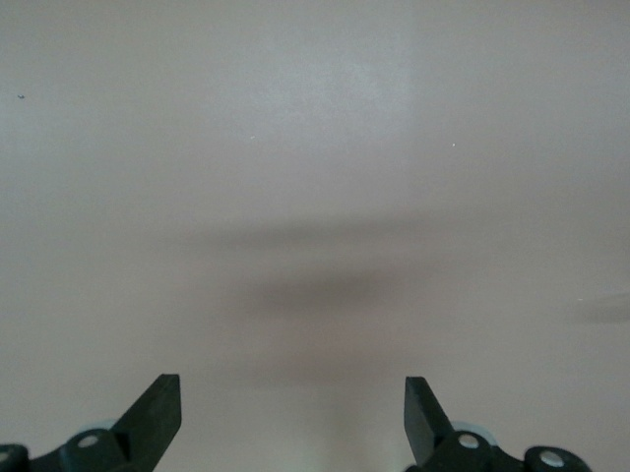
1. I'd like the distance from the camera to the spot at pixel 324,162.
526 mm.
2. I'd like the distance from the camera to the spot at pixel 169,238.
551 mm.
3. I'd like the distance from the camera to the spot at pixel 610,130.
512 mm.
4. I'd like the distance from the camera to the spot at pixel 437,48.
492 mm.
5. I'd like the distance from the camera to the spot at pixel 214,263.
559 mm.
6. I'd like the distance from the camera to the spot at pixel 254,431.
622 mm.
7. How far is the spot at pixel 543,172 from where the picture was taken?
526 mm.
